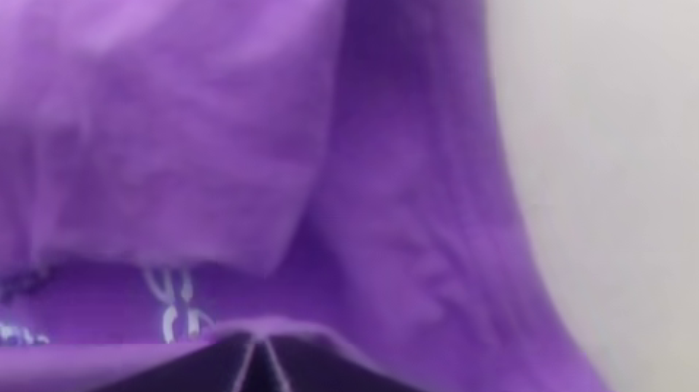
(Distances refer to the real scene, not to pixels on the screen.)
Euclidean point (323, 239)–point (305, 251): 7 mm
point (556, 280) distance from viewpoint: 158 mm
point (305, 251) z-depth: 150 mm
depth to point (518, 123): 149 mm
